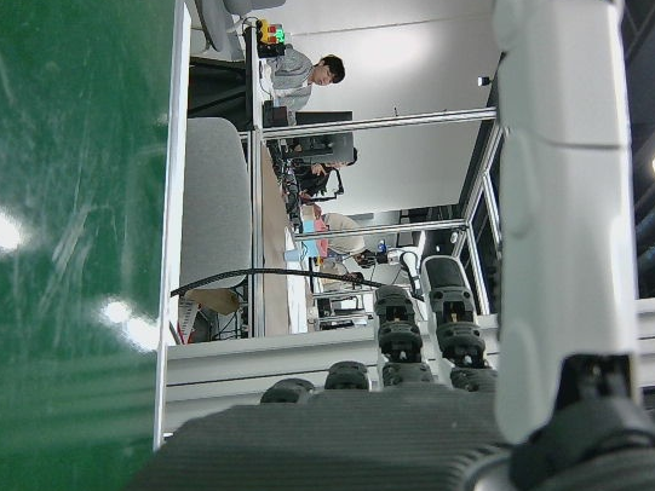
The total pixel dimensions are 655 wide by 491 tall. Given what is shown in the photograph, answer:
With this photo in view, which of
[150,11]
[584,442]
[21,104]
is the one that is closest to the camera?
[584,442]

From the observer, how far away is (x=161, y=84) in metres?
0.335

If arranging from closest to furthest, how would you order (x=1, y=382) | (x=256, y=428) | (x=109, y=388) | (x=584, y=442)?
(x=584, y=442) → (x=256, y=428) → (x=1, y=382) → (x=109, y=388)

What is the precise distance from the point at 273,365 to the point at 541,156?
1.223 feet

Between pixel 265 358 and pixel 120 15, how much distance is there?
25.7cm

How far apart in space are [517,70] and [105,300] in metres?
0.196

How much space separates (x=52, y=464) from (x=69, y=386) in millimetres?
26

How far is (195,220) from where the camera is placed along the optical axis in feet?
4.697

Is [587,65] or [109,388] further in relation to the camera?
[109,388]

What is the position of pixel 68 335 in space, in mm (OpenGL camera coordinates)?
(-90, -31, -197)

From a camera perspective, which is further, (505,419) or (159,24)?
(159,24)

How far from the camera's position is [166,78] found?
1.145 feet

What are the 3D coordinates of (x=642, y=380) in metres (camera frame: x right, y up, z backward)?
(0.230, -0.099, -0.404)

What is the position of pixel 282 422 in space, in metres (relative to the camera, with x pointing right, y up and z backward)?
(-0.008, -0.031, -0.098)

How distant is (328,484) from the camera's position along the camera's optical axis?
0.269ft

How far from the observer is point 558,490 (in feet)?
0.227

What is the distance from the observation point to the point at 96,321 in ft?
0.721

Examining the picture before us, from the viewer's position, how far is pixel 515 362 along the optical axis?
0.259ft

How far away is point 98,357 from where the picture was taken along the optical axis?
0.220 meters

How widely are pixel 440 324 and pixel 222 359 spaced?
0.244 metres

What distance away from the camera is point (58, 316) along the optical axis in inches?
7.56

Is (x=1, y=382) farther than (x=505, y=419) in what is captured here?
Yes

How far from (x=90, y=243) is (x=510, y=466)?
0.613 ft
